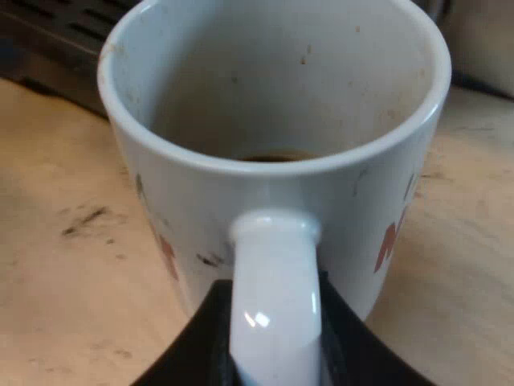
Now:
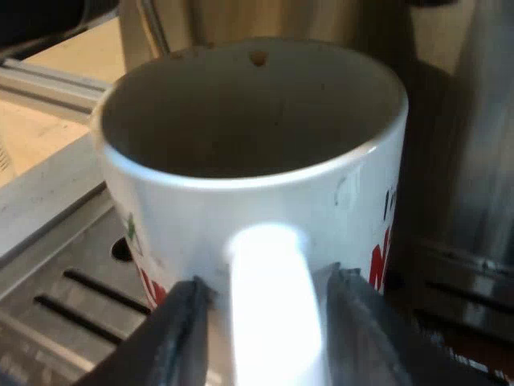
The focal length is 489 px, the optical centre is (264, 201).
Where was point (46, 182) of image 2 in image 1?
out of view
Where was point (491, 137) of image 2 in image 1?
out of view
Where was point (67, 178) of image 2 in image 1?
out of view
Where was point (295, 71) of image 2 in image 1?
out of view
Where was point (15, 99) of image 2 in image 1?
out of view
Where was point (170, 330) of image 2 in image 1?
on the gripper
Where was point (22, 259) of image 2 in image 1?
out of view
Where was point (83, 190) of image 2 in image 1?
out of view
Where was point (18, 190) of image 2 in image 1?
out of view
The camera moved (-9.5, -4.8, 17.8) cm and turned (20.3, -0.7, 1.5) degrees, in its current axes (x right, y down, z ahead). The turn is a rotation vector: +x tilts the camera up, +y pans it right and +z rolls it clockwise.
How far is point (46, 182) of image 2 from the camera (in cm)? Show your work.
Match in image 1: out of view, so can't triangulate
Estimated depth: about 28.2 cm
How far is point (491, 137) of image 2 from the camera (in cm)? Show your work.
Match in image 1: out of view, so can't triangulate
Estimated depth: about 17.2 cm
